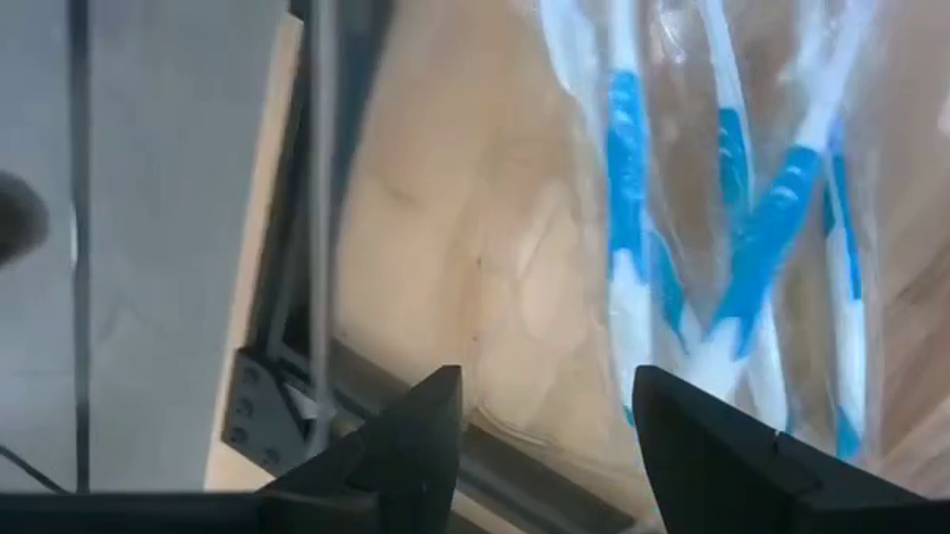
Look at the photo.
Operator: How far does the hand have to reach forward to get level with the toothbrush at (765,377)?
A. 5.6 centimeters B. 9.7 centimeters
Robot: A
Operator: How far is the toothbrush at (765,377) laterally from where the fingertips are?
A. 7.6 centimeters to the right B. 7.6 centimeters to the left
Robot: A
